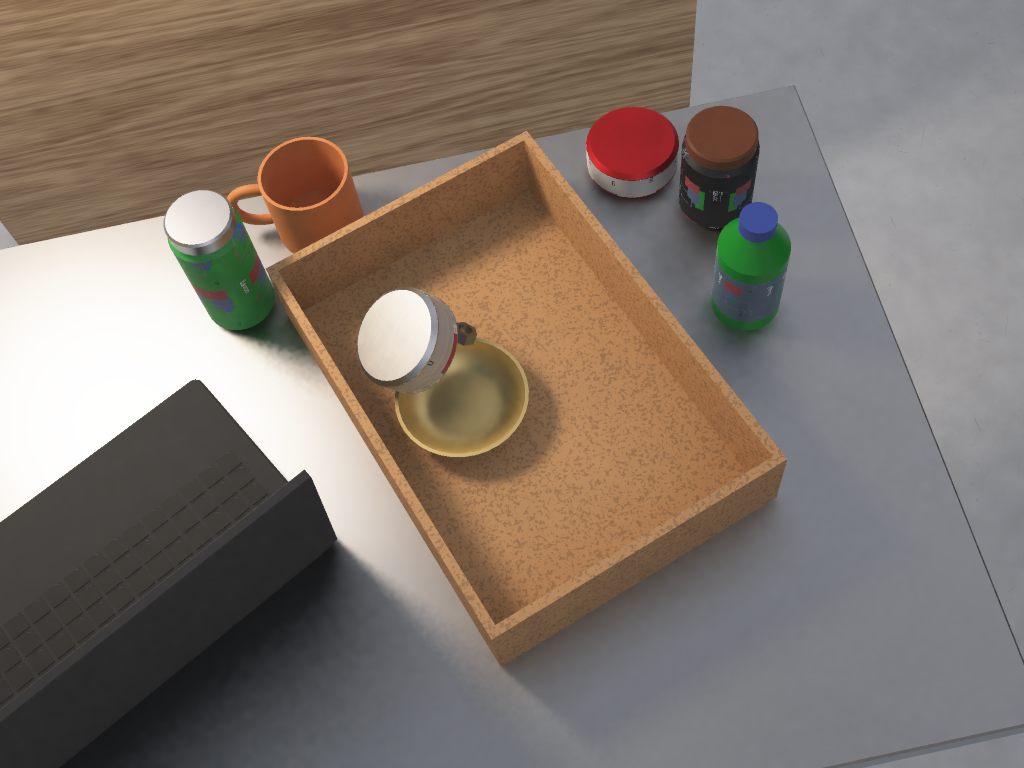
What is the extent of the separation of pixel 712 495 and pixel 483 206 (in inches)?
14.61

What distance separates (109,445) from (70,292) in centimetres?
17.8

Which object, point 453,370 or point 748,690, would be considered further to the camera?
point 453,370

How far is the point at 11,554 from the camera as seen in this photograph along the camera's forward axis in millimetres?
1018

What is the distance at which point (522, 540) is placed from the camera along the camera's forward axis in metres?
0.998

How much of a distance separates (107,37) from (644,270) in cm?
73.7

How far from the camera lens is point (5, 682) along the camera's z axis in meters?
0.967

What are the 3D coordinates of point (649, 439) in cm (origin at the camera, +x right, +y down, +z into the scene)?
(11.4, 4.6, 103.0)

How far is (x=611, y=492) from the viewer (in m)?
1.011

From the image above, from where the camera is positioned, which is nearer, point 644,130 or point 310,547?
point 310,547

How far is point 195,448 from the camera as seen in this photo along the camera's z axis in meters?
1.050

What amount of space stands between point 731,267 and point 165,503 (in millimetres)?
504

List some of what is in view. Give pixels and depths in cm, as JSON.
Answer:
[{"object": "can", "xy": [632, 152], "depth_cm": 112.9}, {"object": "laptop", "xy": [123, 554], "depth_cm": 101.0}]

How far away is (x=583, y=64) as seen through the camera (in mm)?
1633

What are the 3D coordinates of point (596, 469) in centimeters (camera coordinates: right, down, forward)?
(7.0, 7.0, 102.2)

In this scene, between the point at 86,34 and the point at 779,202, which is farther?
the point at 86,34

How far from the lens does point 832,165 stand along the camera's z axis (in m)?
2.052

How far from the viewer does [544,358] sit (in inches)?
42.28
